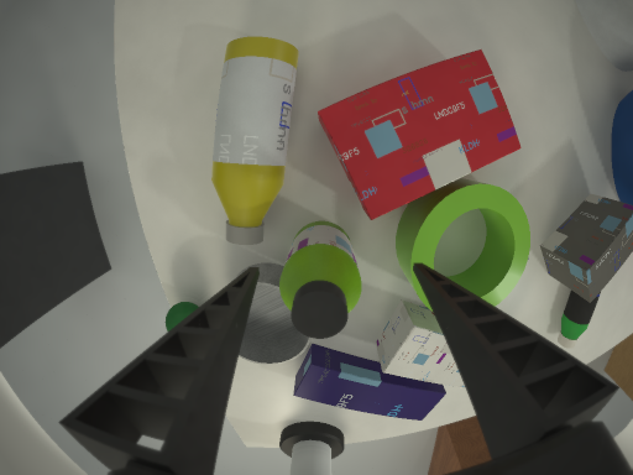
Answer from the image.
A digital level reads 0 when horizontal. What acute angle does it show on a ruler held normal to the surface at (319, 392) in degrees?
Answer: 90 degrees
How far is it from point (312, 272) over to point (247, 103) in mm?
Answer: 112 millimeters
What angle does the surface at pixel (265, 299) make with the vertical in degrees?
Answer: 90 degrees
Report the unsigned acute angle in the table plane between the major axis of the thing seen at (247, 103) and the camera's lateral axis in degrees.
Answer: 83 degrees
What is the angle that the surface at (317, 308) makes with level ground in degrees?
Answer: 0 degrees
